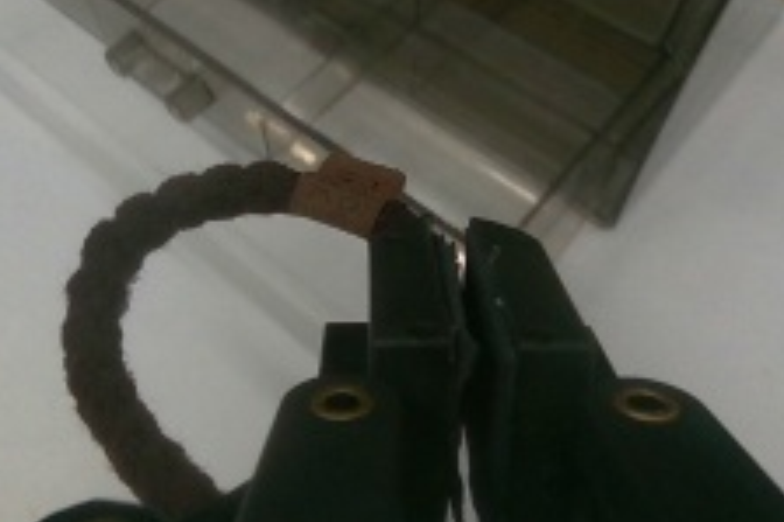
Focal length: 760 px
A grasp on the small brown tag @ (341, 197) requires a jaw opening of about 1.1 centimeters.
